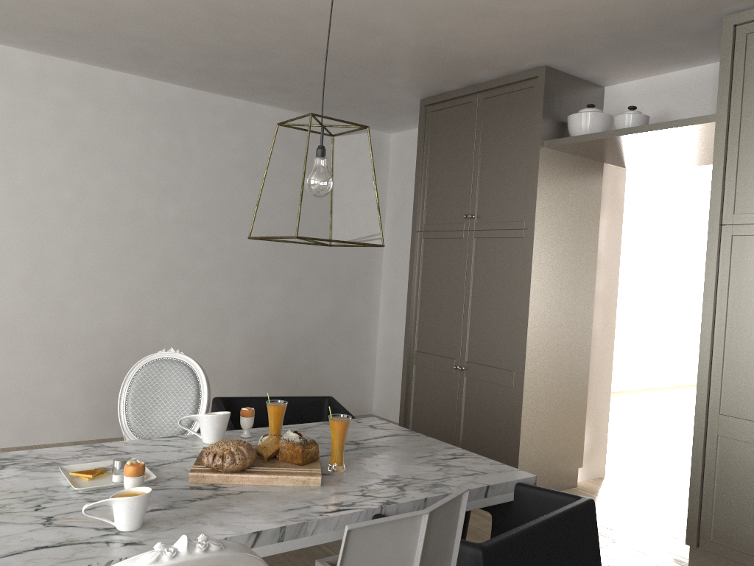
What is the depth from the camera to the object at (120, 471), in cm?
174.4
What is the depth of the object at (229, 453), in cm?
185.3
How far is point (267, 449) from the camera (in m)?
1.918
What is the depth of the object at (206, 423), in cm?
219.7
